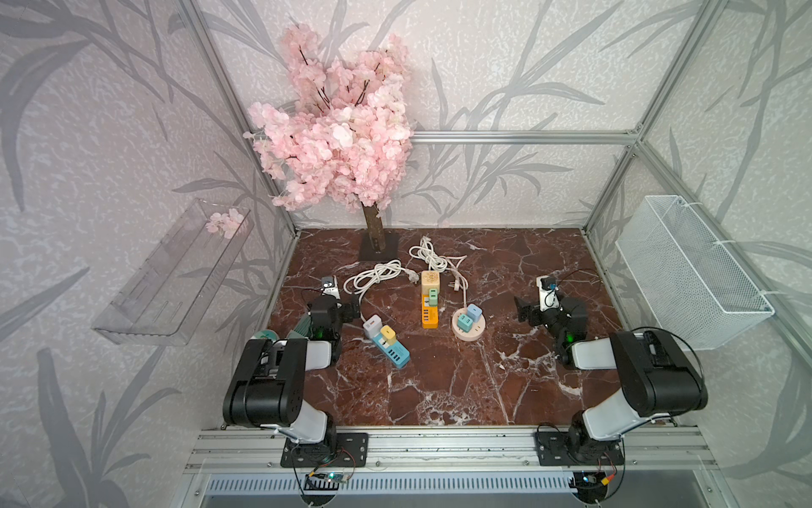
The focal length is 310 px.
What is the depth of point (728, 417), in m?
0.706
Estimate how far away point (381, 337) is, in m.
0.897
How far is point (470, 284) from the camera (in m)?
1.063
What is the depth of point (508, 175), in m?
1.098
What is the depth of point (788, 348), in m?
0.560
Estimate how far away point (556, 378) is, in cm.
86.4
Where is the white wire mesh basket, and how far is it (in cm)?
(704, 303), 61.7 cm
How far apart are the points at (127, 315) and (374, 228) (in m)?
0.642
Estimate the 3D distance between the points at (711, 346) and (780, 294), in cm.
17.5
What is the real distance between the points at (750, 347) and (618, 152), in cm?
64.9
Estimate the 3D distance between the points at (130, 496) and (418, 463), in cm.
56.9
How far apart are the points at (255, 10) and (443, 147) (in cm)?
58.1
